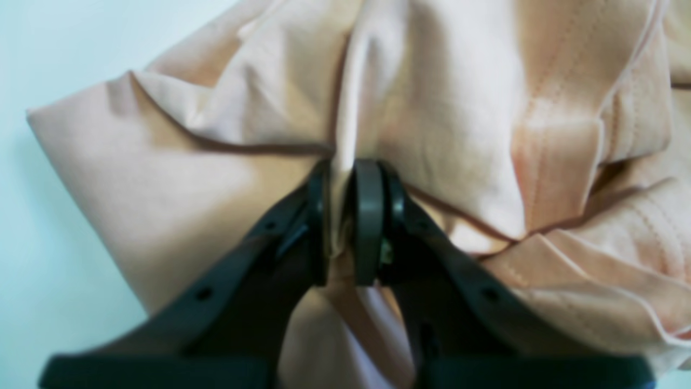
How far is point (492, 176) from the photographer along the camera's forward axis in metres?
0.10

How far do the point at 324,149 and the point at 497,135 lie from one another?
0.208 feet

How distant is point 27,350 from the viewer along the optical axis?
0.457 feet

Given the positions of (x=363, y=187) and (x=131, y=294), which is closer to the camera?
(x=363, y=187)

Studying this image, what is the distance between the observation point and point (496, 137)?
10.2 cm

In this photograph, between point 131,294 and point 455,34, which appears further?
point 131,294

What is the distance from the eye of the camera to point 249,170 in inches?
4.79

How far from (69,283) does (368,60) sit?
0.17m

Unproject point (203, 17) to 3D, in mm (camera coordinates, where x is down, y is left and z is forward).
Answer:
(-74, 61, 119)

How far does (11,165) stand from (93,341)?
90 millimetres

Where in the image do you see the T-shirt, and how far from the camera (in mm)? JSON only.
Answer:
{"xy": [432, 107], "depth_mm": 102}

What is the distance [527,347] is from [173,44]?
0.505 feet

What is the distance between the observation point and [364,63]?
10.4 centimetres

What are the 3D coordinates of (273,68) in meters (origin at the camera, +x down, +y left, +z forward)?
(-0.048, 0.029, 0.108)

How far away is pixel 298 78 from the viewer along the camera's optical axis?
109 millimetres

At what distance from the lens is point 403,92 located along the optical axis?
106mm

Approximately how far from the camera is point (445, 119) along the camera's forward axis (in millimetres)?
101
